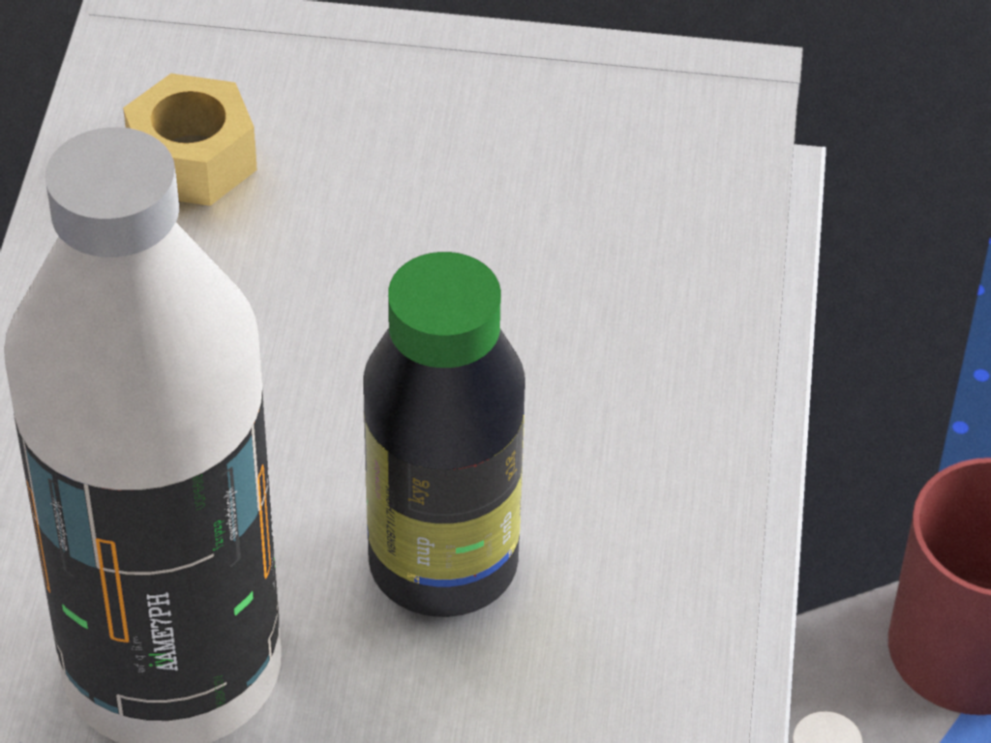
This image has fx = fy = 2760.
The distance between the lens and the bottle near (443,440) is 29.1 inches.
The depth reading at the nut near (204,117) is 36.3 inches.
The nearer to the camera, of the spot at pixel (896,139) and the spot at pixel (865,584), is the spot at pixel (896,139).
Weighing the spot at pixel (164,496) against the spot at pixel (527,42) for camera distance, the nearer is the spot at pixel (164,496).
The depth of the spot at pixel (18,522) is 32.3 inches.
